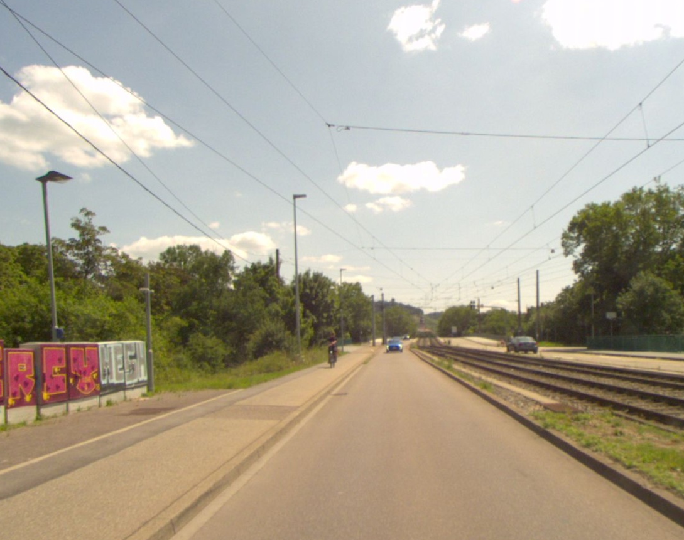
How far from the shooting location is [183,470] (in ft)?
22.2

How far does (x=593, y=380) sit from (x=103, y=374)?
15.2m

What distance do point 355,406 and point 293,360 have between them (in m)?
13.0

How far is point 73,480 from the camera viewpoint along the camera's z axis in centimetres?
629

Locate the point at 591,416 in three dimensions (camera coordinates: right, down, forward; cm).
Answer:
(502, 292, 1071)

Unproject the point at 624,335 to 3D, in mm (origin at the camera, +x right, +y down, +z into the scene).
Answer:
(26771, 6202, 51186)

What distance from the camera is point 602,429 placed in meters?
8.30

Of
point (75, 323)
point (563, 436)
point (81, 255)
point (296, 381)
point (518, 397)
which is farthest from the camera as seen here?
point (81, 255)

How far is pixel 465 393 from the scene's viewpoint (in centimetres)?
1534

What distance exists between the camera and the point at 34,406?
10.3 m

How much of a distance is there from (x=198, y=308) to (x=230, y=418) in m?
36.0

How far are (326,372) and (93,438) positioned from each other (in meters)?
16.4

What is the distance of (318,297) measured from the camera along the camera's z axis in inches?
1597

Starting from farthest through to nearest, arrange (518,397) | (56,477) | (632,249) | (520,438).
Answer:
(632,249), (518,397), (520,438), (56,477)

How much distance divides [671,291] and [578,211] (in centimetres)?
1795

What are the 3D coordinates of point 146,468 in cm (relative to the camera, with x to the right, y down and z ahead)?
(-231, 242, 684)

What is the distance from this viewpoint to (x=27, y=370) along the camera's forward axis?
33.6ft

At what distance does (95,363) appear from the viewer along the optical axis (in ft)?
40.4

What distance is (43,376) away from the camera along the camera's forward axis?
1057cm

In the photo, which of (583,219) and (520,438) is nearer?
(520,438)

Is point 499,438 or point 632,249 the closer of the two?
point 499,438

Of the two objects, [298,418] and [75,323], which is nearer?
[298,418]

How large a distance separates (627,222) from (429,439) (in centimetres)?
5462
